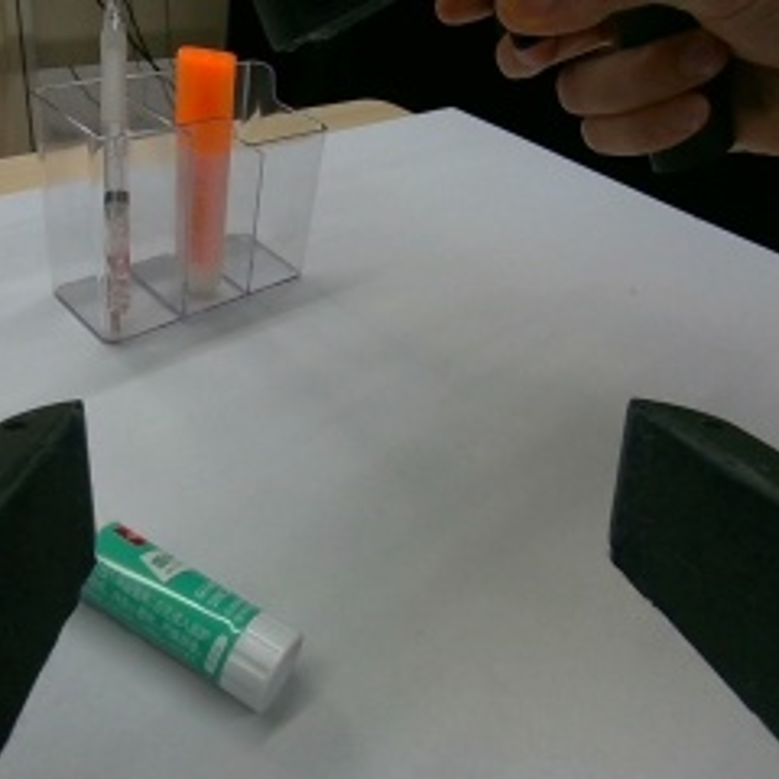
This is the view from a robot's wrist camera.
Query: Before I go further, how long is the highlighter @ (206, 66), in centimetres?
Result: I'd guess 11.0 cm.
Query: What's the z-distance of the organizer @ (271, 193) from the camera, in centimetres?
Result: About 34.5 cm from the camera.
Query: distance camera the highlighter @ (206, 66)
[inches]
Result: It's roughly 11.5 in from the lens.
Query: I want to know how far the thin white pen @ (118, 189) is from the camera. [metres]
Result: I'd estimate 0.285 m.
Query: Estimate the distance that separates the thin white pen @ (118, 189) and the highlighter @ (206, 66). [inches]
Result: I'd say 2.5 in.
